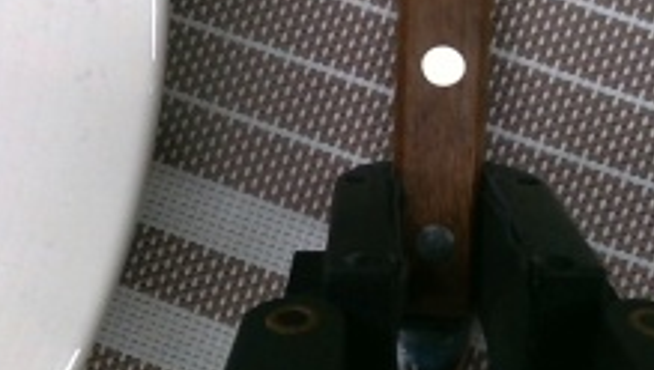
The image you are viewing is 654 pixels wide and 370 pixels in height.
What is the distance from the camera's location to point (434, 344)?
8.9 cm

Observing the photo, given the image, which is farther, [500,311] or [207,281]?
[207,281]

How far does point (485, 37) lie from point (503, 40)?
0.030m

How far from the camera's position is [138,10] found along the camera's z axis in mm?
83

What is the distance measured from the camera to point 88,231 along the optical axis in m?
0.087

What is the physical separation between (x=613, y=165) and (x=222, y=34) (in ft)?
0.244

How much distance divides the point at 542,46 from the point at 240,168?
5.9cm

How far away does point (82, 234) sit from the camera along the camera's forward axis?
88mm

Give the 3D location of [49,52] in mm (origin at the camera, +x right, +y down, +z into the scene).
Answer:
(-38, -18, 91)

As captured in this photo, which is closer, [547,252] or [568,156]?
[547,252]

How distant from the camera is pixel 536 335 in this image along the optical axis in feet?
0.224

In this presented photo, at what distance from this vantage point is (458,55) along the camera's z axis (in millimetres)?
86

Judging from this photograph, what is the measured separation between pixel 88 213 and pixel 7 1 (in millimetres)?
34

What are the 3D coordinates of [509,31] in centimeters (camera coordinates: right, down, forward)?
(3.3, -2.8, 11.4)

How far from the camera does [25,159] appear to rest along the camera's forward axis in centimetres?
9.3

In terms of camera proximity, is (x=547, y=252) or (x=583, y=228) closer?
(x=547, y=252)

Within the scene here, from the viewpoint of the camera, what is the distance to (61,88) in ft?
0.295

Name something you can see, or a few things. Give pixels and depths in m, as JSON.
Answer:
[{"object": "fork", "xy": [449, 91], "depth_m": 0.087}]
